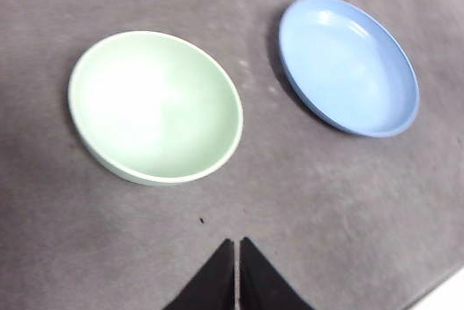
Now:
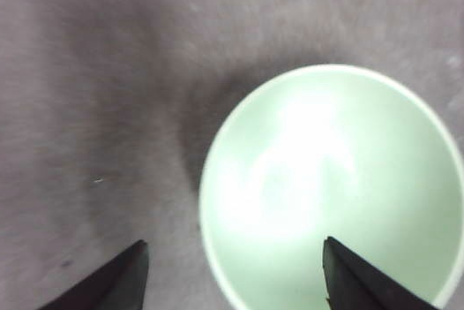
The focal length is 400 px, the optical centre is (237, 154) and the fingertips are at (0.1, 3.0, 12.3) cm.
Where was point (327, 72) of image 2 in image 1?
[158, 37]
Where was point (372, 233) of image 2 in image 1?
[193, 140]
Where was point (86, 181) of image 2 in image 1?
out of view
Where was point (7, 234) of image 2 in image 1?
out of view
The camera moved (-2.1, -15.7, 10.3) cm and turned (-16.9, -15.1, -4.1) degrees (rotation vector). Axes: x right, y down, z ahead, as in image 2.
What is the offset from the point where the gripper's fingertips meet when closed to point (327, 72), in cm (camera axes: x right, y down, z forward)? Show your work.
Same point in image 1: (158, 37)
Lens distortion: small
Without the rotation = (158, 37) rotated by (16.9, 15.1, 4.1) degrees = (276, -107)
Shift in y = -107 - 72 = -179 px
Pixels from centre = -107 - 154 = -261 px
Depth = (focal length × move down - pixels from centre × move ahead) / shift = (400 × (-15.7) - (-261) × 10.3) / (-179) = (-6280 - (-2688.3)) / (-179) = -3591.7 / (-179) = 20.1 cm
Right of the camera = (x - centre x) × depth / focal length = (327 - 237) × 20.1 / 400 = 4.5 cm
Down from the camera = (y - centre y) × depth / focal length = (72 - 154) × 20.1 / 400 = -4.1 cm
From the fingertips = (right, down, depth) - fingertips = (4.5, -4.1, 20.1) - (0.1, 3.0, 12.3) = (4.4, -7.1, 7.8) cm
Between the fingers? no
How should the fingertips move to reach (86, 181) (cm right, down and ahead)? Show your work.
Same point in image 1: out of view, so can't triangulate
Depth by eye ≈ 22.9 cm
Right of the camera = (x - centre x) × depth / focal length = (86 - 237) × 22.9 / 400 = -8.6 cm
Down from the camera = (y - centre y) × depth / focal length = (181 - 154) × 22.9 / 400 = 1.5 cm
From the fingertips = (right, down, depth) - fingertips = (-8.6, 1.5, 22.9) - (0.1, 3.0, 12.3) = (-8.7, -1.5, 10.6) cm
Between the fingers? no
